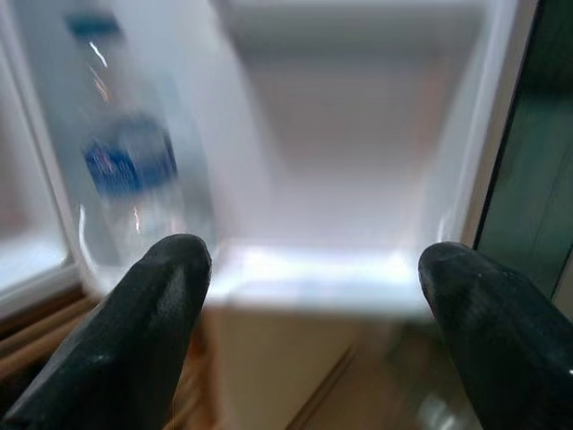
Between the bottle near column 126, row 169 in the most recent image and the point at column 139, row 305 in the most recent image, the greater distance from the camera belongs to the bottle near column 126, row 169 in the most recent image.
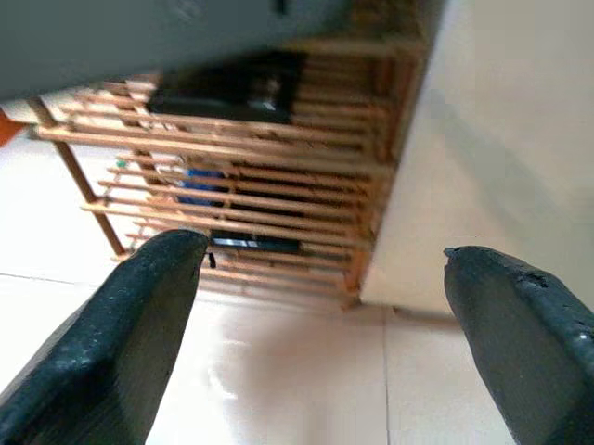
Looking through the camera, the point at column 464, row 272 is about 0.091 m away.
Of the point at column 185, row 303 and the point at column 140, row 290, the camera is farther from the point at column 185, row 303.
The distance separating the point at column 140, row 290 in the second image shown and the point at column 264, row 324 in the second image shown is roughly 0.784 m.
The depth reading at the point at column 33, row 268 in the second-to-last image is 0.370 m.
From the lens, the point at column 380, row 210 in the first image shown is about 0.313 m away.
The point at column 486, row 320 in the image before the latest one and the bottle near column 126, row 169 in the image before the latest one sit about 0.240 m from each other.
